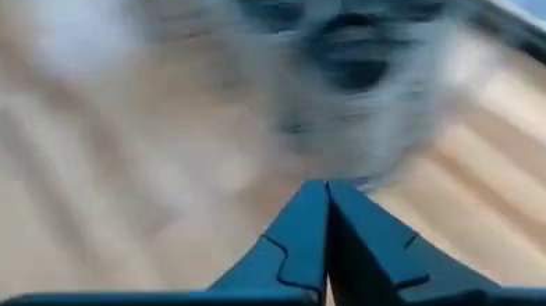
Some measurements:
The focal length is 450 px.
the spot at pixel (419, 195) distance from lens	35.8 cm
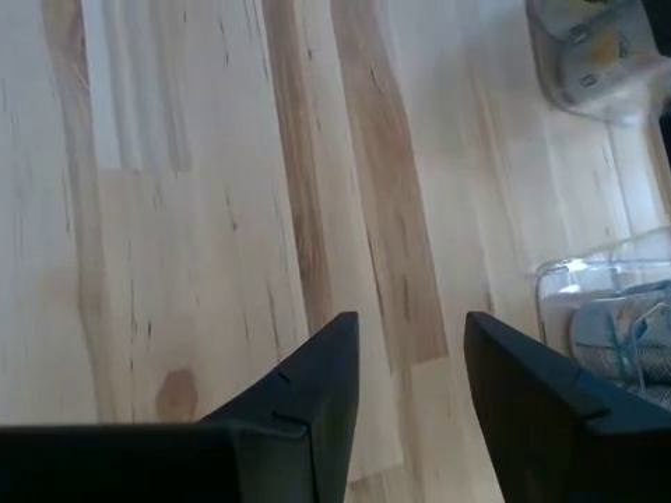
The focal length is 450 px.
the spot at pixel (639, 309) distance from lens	25.3 cm
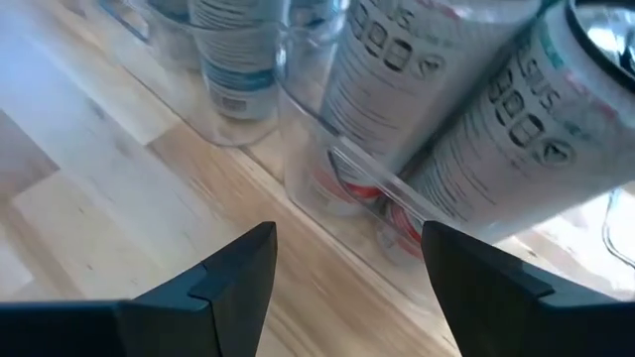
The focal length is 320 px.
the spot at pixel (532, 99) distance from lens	9.3 cm
